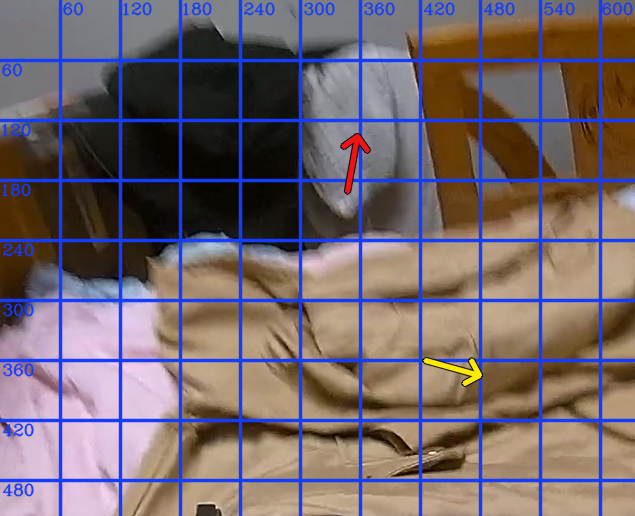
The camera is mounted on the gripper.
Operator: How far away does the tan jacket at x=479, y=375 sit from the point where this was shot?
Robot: 39.8 cm.
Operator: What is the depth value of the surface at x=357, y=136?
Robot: 111.7 cm.
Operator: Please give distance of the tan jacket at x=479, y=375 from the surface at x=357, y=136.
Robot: 77.6 cm.
